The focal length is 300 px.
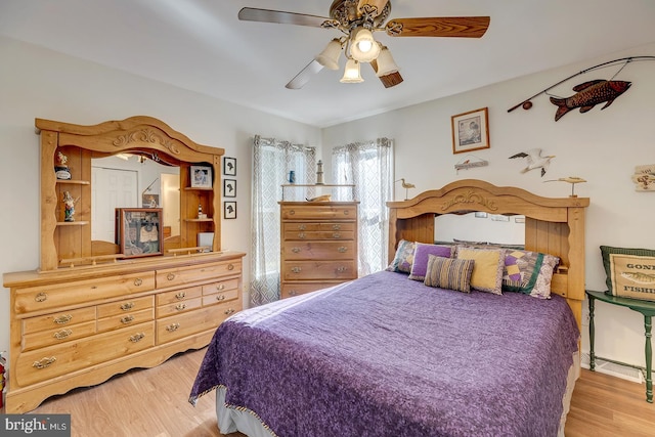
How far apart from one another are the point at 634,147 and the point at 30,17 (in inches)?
174

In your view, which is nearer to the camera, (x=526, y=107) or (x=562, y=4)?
(x=562, y=4)

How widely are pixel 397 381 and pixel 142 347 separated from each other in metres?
2.27

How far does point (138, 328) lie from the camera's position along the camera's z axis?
7.95 feet

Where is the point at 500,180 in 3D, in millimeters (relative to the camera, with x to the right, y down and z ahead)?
(1704, -372, 2904)

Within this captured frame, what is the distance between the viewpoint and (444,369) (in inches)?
47.7

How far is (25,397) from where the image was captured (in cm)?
191

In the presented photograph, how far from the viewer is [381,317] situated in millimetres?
1805

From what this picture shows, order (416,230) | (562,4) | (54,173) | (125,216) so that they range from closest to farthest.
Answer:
(562,4) < (54,173) < (125,216) < (416,230)

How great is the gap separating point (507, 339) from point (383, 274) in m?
1.46

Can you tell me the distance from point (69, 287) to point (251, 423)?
162cm

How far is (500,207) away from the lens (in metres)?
2.73

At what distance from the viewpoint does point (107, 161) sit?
2.56 m

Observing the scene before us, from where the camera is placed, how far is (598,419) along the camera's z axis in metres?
1.87

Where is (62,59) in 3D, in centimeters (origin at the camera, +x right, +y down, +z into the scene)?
(-213, -128, 238)

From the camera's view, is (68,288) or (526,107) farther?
(526,107)

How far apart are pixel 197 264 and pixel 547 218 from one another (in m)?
3.12

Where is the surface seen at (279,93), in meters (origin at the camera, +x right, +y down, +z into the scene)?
(-0.52, -1.37, 3.24)

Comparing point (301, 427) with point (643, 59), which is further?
point (643, 59)

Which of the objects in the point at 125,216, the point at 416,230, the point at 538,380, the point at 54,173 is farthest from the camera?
the point at 416,230

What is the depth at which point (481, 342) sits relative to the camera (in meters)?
1.47

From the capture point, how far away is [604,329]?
96.0 inches

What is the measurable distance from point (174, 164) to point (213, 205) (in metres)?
0.55
